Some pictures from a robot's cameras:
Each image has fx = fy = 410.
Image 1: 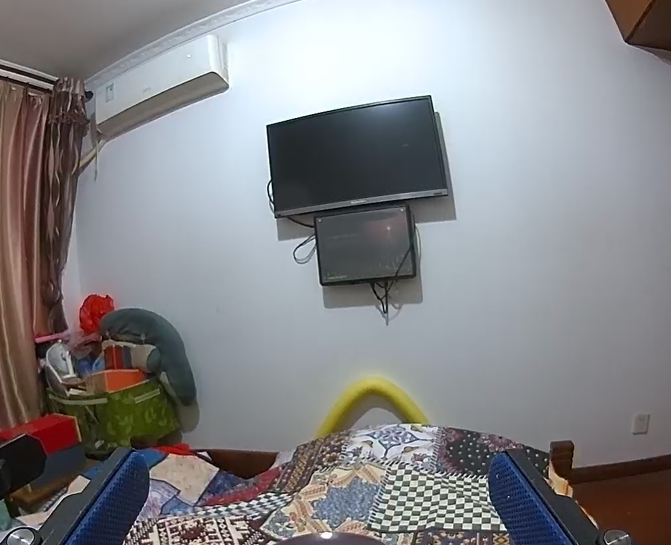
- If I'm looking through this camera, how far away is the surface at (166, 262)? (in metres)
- I'd estimate 1.95m.
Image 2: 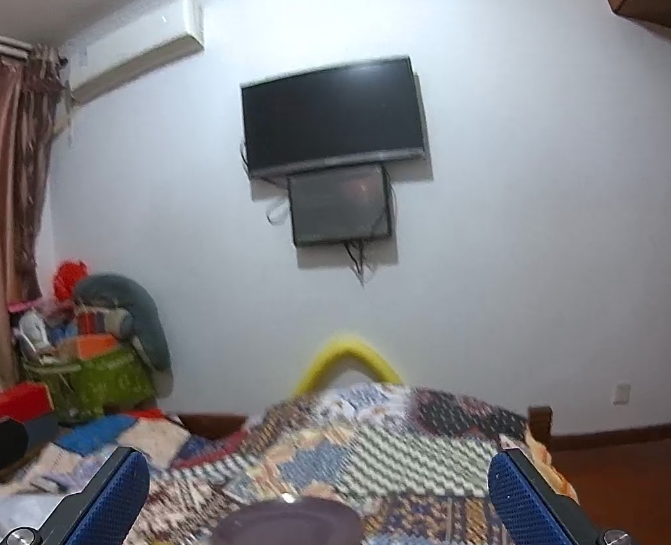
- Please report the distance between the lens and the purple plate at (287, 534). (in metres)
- 0.43m, roughly.
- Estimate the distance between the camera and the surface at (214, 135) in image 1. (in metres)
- I'd estimate 1.90m.
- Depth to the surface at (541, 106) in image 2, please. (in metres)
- Somewhere near 1.45m.
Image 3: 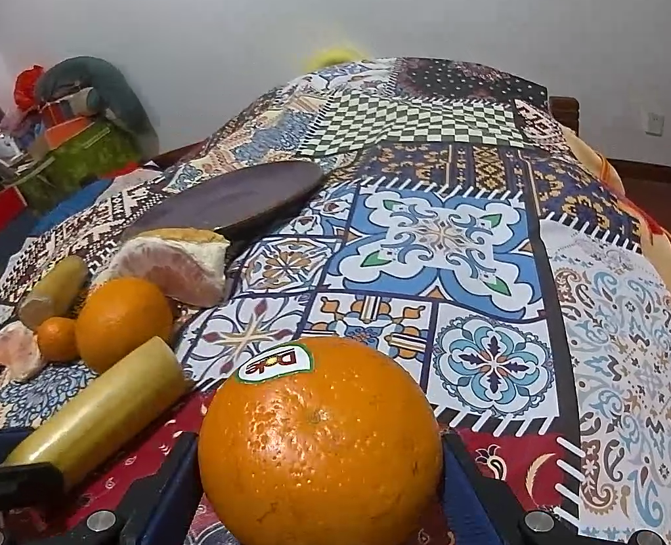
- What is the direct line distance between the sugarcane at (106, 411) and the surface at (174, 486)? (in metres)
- About 0.10m, straight-line.
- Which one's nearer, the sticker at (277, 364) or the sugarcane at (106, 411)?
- Should be the sticker.
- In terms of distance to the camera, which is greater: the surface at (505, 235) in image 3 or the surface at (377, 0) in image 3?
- The surface at (377, 0) in image 3 is further away.
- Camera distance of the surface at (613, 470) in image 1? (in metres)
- That's 1.36m.
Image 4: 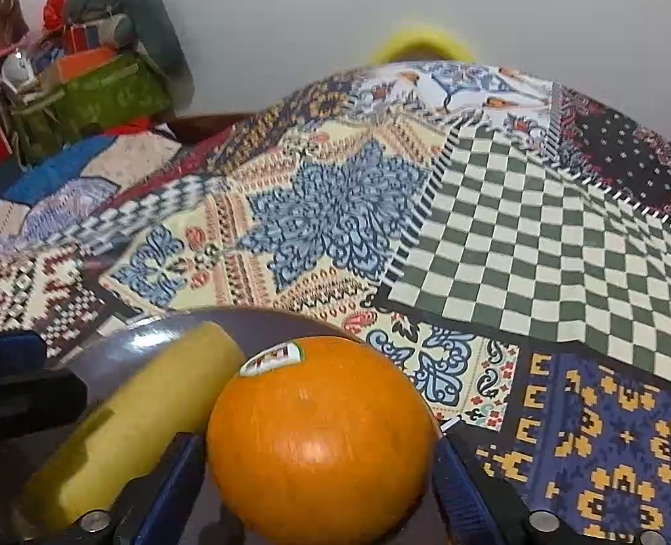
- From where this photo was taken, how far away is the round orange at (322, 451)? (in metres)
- The depth is 0.09m.
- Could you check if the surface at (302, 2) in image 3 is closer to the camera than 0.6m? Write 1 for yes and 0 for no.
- 0
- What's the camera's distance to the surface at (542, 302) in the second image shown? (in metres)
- 1.51m or so.
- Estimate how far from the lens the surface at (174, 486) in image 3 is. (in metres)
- Its depth is about 0.08m.
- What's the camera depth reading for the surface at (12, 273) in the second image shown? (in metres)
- That's 1.68m.
